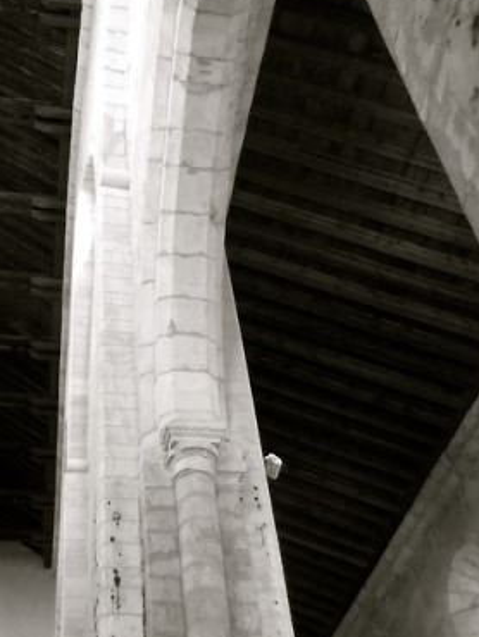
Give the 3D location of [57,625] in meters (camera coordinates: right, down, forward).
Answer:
(-1.45, 2.45, 6.62)

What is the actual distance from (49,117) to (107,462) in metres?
5.90

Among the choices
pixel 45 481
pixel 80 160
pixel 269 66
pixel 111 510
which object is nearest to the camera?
pixel 111 510

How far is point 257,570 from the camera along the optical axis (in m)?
3.56

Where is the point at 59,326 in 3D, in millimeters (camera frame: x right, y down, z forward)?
(-2447, 106, 11438)

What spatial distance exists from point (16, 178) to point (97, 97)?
3761 millimetres

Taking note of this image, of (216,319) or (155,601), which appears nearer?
(155,601)

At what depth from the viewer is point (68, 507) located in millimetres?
6666

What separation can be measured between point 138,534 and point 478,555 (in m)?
4.78

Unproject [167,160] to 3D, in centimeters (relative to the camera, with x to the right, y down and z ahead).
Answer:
(-40, -88, 479)

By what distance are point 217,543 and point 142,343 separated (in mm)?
1468

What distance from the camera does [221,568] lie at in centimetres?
343

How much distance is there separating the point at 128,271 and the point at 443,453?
370 centimetres

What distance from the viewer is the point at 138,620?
12.9 feet

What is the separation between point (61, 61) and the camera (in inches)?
364

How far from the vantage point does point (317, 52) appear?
19.2 feet

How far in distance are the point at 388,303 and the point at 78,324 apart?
269cm

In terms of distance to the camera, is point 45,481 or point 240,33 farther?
point 45,481

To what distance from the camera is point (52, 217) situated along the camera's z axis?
10105 millimetres

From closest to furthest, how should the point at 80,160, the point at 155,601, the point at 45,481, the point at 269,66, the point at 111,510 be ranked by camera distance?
the point at 155,601, the point at 111,510, the point at 269,66, the point at 80,160, the point at 45,481

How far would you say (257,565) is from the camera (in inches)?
141

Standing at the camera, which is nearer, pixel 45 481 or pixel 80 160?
pixel 80 160

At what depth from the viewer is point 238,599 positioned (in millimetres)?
3442
